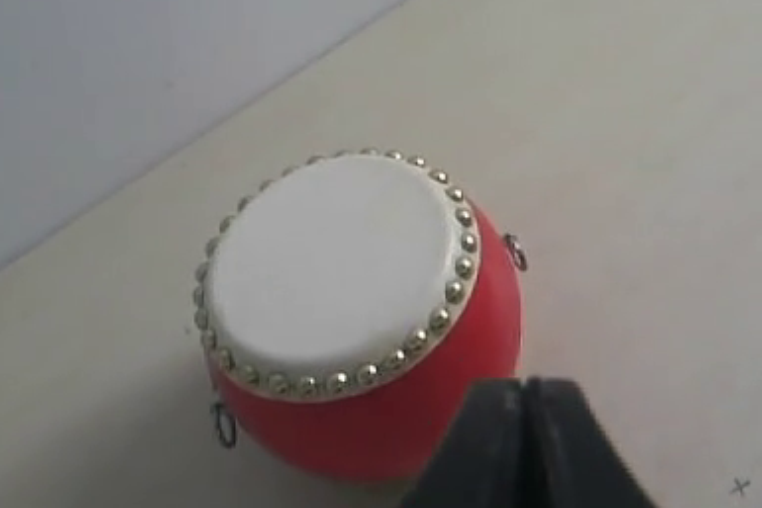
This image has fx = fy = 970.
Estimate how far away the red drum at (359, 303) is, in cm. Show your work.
Real span ≈ 13.5 cm
Opposite edges: (241, 425), (466, 196)
Span in the image = √((466 − 241)² + (425 − 196)²) = 321 px
Depth = focal length × real span ÷ span in the image = 970 × 13.5 ÷ 321 = 40.8 cm
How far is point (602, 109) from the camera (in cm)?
58.2
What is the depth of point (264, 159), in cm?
61.1
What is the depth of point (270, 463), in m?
0.478
